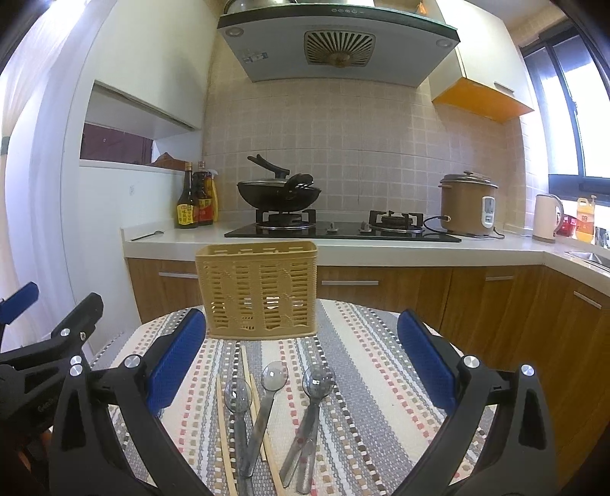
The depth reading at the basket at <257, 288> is 33.4 centimeters.
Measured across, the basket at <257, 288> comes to 17.7 centimeters.
